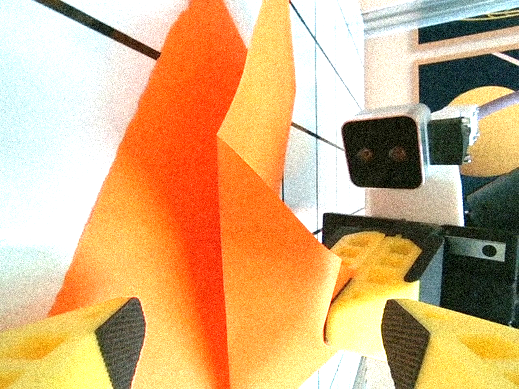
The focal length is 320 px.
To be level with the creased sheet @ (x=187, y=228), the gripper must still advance 51 mm.
